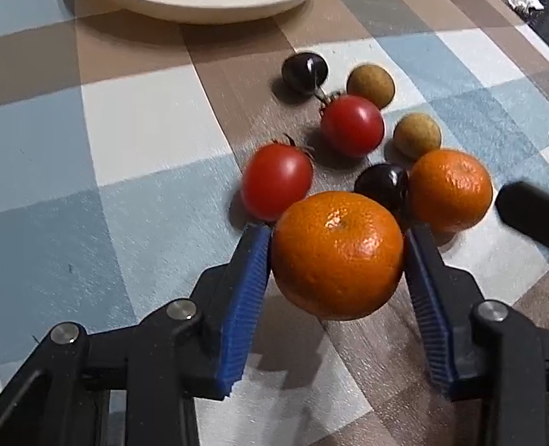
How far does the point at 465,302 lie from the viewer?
8.3cm

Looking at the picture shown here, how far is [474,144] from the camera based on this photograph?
223 millimetres

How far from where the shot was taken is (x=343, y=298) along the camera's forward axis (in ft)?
0.364

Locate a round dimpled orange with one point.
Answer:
(338, 256)

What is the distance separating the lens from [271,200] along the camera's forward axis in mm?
160

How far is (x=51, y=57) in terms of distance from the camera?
7.66 inches

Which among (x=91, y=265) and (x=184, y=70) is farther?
(x=184, y=70)

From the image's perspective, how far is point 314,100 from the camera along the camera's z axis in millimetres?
215

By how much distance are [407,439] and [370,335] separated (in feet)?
0.159

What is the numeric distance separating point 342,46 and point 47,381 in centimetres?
24.7

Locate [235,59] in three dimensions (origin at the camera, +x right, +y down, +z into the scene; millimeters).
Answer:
(-25, -93, 218)

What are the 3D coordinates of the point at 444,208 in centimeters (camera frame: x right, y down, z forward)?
(7.3, -0.4, 16.4)

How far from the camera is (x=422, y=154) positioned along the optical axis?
0.193 metres

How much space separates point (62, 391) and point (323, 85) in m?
0.206

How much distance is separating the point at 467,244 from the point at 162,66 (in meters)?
0.191

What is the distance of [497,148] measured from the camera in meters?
0.225

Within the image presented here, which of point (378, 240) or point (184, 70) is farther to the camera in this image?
point (184, 70)
